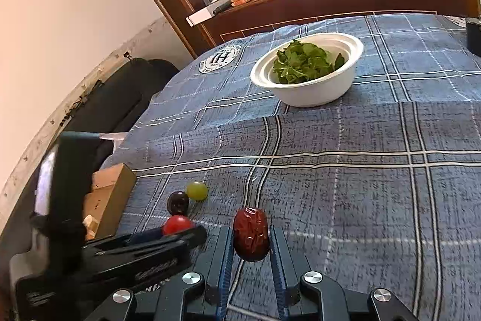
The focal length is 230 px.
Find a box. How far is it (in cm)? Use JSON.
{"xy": [104, 209], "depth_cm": 28.5}
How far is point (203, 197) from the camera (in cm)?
25.4
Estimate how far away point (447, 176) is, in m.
0.142
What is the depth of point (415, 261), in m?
0.121
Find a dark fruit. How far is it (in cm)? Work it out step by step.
Pixel: (250, 224)
Opposite edges: (250, 207), (252, 261)
Apparent span = √((252 - 250)² + (261 - 207)²) = 54 px
Actual span ≈ 3.0 cm
Distance = focal length · actual span / apparent span = 230 · 3.0 / 54 = 12.8 cm
